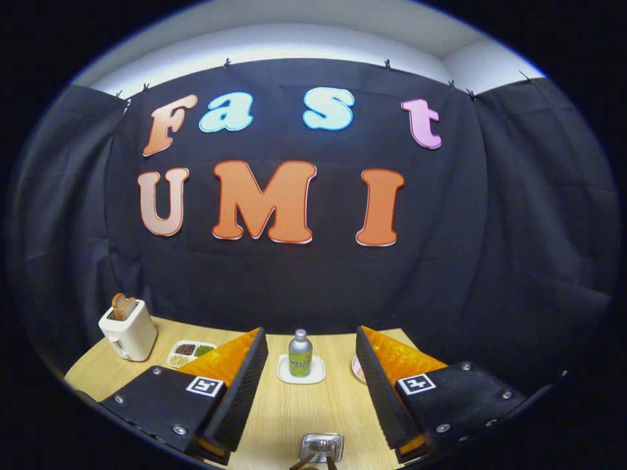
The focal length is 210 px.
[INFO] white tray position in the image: [191, 353]
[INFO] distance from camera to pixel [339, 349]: 23.5 inches
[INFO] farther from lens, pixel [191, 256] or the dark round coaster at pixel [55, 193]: no dark round coaster in this image
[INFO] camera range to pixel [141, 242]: 28.6 inches
